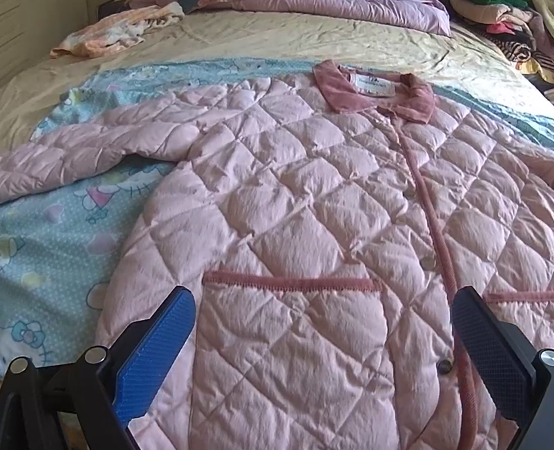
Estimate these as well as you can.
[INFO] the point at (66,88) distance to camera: 625 mm
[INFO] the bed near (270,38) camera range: 802 mm
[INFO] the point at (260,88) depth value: 491 mm
